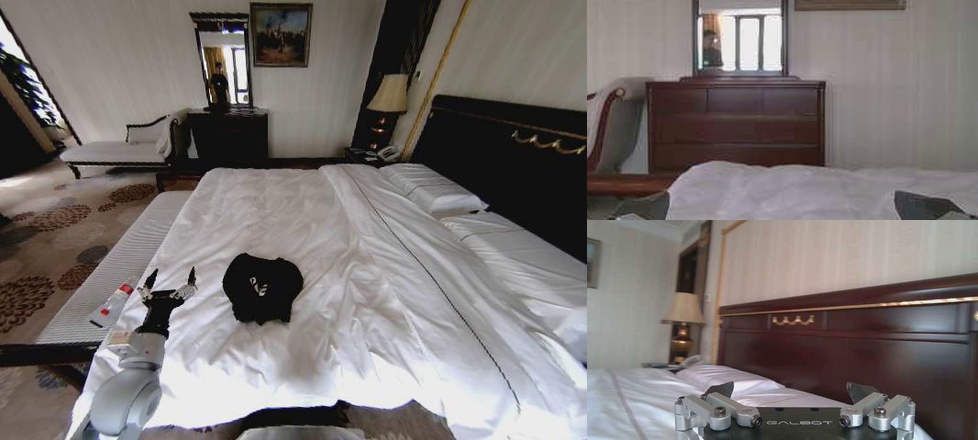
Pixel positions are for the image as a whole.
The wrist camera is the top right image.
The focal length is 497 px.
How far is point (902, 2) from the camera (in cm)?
356.1
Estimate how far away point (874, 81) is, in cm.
360.4
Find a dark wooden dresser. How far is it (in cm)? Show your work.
Position in the image: (735, 122)
Endpoints: (649, 125), (823, 119)
Apparent size = √((823 − 649)² + (125 − 119)²) = 174 px
True size ≈ 112.2 cm
Distance from the camera = focal length × true size ÷ apparent size = 497 × 112.2 ÷ 174 = 320.5 cm
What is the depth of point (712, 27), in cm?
360.2
